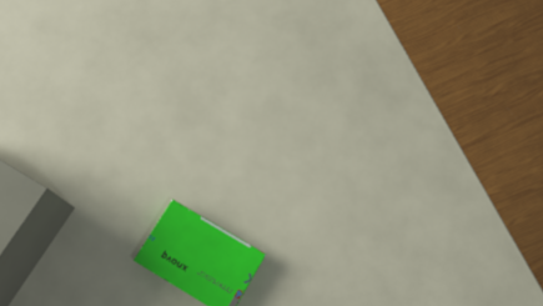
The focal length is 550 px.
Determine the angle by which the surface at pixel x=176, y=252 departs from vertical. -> 90°.
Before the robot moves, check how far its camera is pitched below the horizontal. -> 73°.
